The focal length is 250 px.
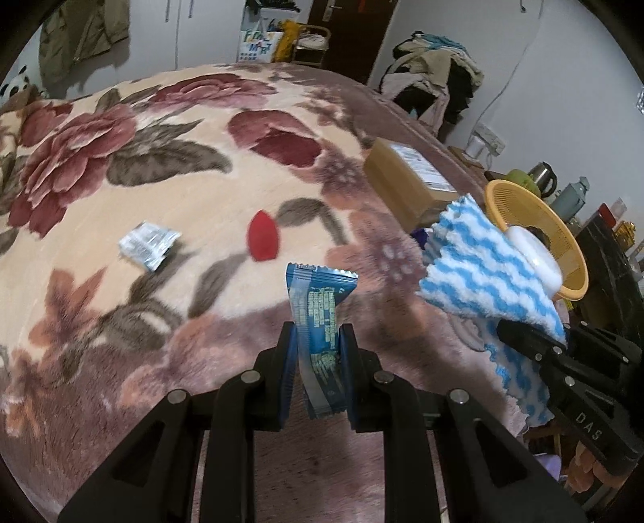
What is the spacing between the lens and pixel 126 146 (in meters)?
0.360

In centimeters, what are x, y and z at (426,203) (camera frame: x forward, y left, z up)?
(32.5, -15.0, 9.3)

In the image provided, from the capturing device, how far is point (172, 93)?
532 millimetres

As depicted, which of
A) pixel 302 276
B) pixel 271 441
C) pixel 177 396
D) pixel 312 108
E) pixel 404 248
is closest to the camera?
pixel 177 396

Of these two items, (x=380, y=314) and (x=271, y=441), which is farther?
(x=380, y=314)

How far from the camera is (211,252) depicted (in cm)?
26.5

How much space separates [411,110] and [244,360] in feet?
5.548

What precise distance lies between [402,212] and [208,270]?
0.293 m

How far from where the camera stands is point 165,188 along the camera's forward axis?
31.4 centimetres

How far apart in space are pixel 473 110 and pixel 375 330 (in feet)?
6.086

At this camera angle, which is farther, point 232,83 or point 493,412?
point 232,83

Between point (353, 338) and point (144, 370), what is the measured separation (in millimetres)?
215

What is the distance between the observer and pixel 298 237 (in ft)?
1.013

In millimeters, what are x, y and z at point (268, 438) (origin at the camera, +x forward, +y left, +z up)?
(181, 47, -151)

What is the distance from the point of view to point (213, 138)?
396mm

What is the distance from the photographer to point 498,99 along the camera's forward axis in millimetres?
1029

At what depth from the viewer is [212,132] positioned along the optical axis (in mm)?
411
